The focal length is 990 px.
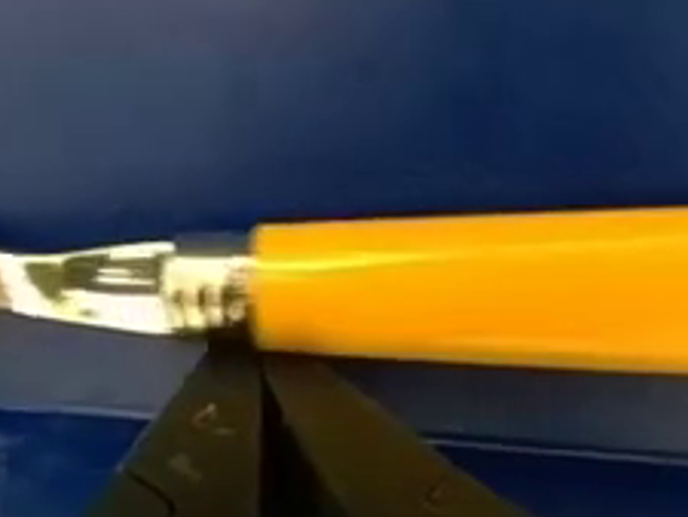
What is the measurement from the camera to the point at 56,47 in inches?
3.93

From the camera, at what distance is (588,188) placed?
0.099 metres

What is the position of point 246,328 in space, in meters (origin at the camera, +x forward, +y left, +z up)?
(0.103, 0.010, -0.007)

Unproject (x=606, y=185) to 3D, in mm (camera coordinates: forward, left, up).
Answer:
(99, -24, 7)

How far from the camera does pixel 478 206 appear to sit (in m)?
0.101

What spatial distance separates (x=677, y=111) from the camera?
3.77 inches

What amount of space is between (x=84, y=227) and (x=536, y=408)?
0.170ft

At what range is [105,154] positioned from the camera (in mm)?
103

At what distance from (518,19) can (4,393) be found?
7.2cm

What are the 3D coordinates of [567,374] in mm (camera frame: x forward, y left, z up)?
(107, -22, -12)

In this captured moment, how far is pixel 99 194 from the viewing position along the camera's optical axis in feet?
0.344

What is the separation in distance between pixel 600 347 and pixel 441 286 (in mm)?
15

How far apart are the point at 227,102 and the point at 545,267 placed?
0.114ft

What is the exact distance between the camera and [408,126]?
9.9cm

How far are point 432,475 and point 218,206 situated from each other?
4.1 cm

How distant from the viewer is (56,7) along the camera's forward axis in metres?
0.099

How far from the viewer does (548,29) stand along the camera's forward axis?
94 mm
